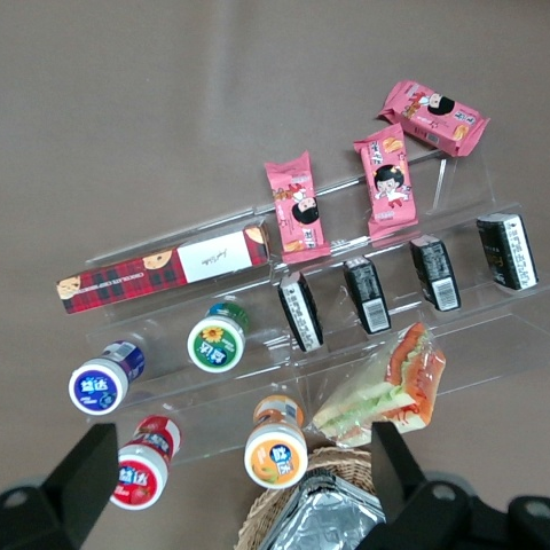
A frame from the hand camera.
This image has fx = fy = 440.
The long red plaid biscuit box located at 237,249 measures 41 mm across.
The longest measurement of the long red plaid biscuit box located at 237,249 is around 240 mm.
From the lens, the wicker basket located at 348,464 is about 577 mm away.
